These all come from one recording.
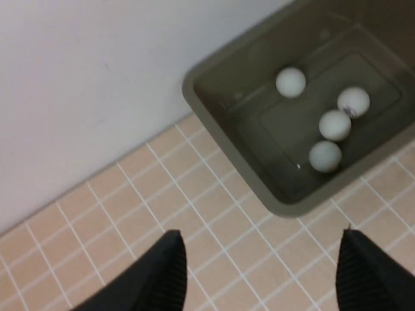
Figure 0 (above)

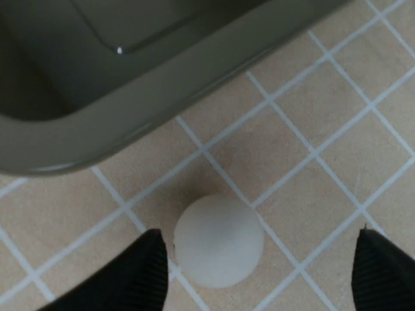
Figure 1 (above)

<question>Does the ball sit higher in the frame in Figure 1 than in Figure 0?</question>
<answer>no</answer>
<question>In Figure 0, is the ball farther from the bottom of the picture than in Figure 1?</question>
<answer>yes</answer>
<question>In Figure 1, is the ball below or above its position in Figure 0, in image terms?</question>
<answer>below</answer>
